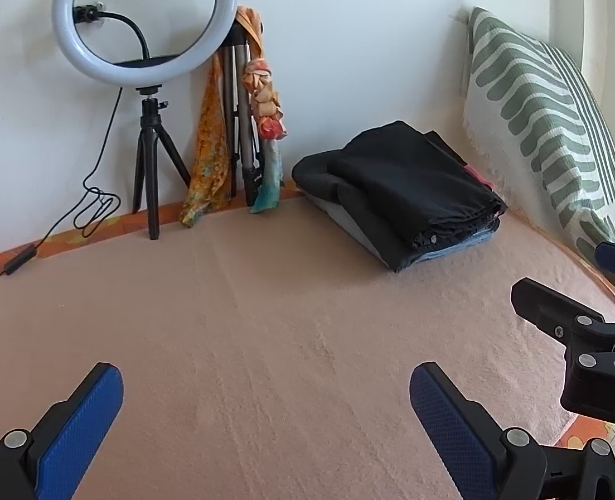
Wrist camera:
Quick one: pixel (113, 483) nearer the lens than pixel (339, 400)?
Answer:
Yes
Report the depth value at pixel (371, 94). Answer in a sentence.
Answer:
The camera is 24.5 in from pixel (371, 94).
Give me the direct distance from pixel (113, 483) to pixel (339, 400). Answer in a sentence.
Answer:
It comes to 7.8 in.
